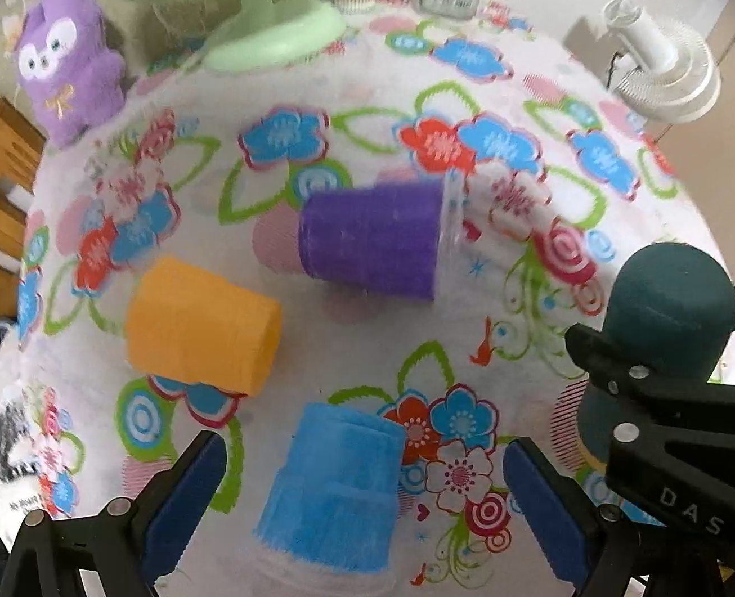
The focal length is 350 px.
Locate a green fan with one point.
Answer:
[269, 35]

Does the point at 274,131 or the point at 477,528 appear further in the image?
the point at 274,131

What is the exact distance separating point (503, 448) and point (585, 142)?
0.281 meters

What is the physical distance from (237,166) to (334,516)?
0.249m

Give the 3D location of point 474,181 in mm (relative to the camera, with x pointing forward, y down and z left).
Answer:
(237, -88, -78)

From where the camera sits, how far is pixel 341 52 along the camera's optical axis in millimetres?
296

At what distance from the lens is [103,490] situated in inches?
6.67

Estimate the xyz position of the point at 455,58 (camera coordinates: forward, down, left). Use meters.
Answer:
(0.292, -0.255, -0.092)

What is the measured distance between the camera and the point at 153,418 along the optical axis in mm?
188

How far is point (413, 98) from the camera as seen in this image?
0.268m

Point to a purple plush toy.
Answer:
(66,62)

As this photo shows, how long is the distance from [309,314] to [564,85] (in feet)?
1.205

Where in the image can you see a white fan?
[663, 68]

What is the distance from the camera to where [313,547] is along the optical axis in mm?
109

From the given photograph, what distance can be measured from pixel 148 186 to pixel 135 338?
17.7 cm

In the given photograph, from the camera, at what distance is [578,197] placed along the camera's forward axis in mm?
235

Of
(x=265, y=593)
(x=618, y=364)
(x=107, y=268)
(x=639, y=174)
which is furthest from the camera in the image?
(x=639, y=174)

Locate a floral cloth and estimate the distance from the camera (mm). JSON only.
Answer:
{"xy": [359, 130], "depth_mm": 254}

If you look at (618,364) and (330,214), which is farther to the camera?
(330,214)

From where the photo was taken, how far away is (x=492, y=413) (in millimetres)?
187

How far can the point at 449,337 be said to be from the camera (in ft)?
0.662
